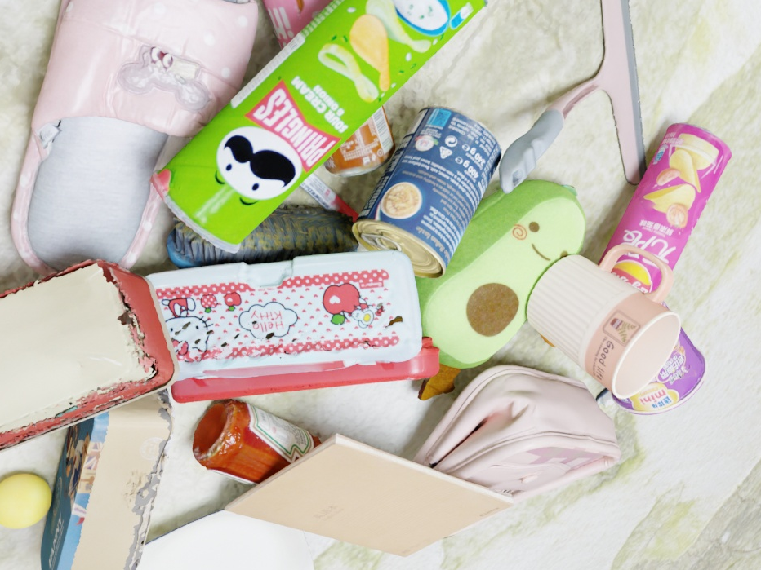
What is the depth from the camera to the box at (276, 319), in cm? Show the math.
Opposite edges: (168, 337), (421, 311)
True span across the line of sight ~ 19.0 cm
Span in the image = sqrt((421 - 168)**2 + (337 - 311)**2) = 254 px
Focal length ~ 750 px
Distance = focal length * true span / span in the image = 750 * 19.0 / 254 = 56.1 cm
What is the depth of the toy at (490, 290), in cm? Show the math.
Opposite edges: (580, 204), (419, 398)
True span across the line of sight ~ 22.6 cm
Span in the image = sqrt((580 - 419)**2 + (398 - 204)**2) = 252 px
Distance = focal length * true span / span in the image = 750 * 22.6 / 252 = 67.3 cm
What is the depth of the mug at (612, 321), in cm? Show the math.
Opposite edges: (553, 264), (670, 357)
True span across the line of sight ~ 12.7 cm
Span in the image = sqrt((670 - 553)**2 + (357 - 264)**2) = 149 px
Distance = focal length * true span / span in the image = 750 * 12.7 / 149 = 63.9 cm
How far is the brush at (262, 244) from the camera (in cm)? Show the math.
Opposite edges: (166, 248), (352, 224)
True span across the line of sight ~ 14.5 cm
Span in the image = sqrt((352 - 166)**2 + (248 - 224)**2) = 188 px
Distance = focal length * true span / span in the image = 750 * 14.5 / 188 = 57.8 cm
